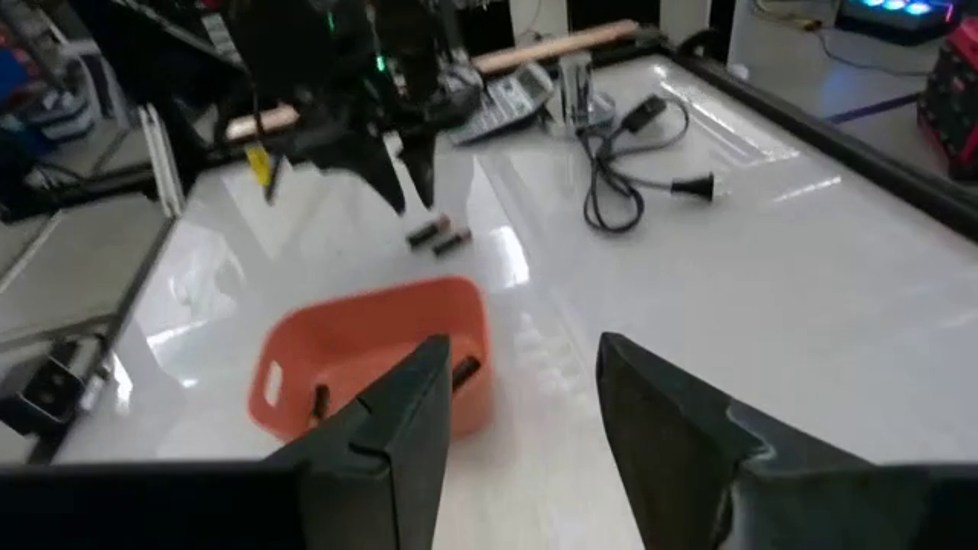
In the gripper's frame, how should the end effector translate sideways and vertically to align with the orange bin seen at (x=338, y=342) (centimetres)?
12.2 centimetres left, 12.3 centimetres down.
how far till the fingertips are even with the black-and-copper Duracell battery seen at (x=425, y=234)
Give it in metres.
Approx. 0.375 metres.
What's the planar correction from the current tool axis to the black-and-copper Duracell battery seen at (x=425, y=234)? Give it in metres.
0.071 metres left, 0.079 metres down.
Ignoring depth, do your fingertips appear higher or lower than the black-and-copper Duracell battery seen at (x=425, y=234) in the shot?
Lower.
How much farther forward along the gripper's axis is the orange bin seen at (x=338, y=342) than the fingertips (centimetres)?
Approx. 23.6 centimetres.
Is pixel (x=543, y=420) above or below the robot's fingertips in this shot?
Below.
